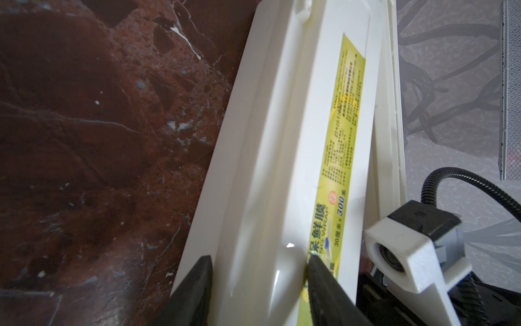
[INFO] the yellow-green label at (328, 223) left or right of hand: right
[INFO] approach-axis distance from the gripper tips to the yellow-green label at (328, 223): 0.015m
